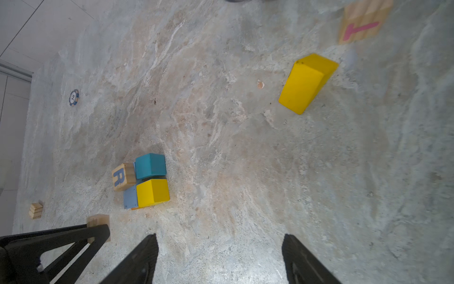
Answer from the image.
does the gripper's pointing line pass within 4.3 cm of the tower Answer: nope
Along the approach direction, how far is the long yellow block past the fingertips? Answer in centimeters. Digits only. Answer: 10.1
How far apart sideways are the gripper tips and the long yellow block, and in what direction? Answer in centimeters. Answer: 8.6 right
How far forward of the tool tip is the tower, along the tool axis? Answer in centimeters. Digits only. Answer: 10.8
